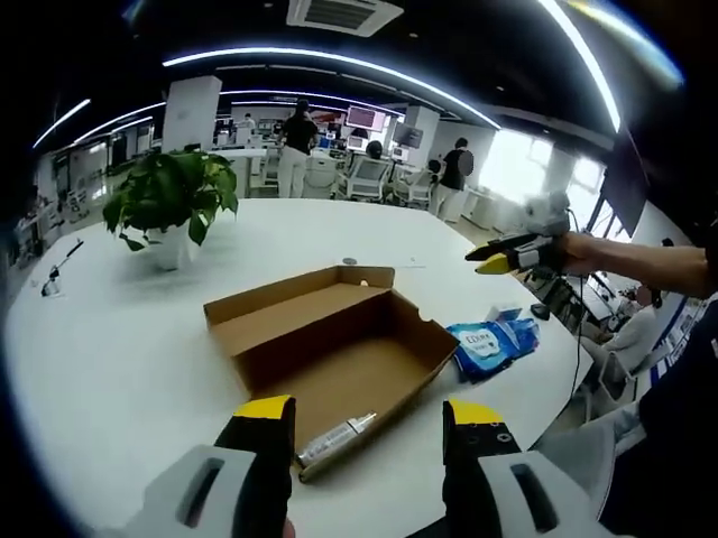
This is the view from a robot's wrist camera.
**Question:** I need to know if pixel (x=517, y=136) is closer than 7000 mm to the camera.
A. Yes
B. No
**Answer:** A

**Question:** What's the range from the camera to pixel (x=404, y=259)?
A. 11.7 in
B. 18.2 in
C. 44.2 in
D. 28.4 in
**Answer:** D

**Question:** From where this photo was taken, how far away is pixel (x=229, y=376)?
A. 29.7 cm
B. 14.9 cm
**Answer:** A

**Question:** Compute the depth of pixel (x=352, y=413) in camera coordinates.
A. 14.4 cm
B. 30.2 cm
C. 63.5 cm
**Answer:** B

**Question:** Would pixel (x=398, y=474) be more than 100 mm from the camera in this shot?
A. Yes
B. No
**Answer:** A

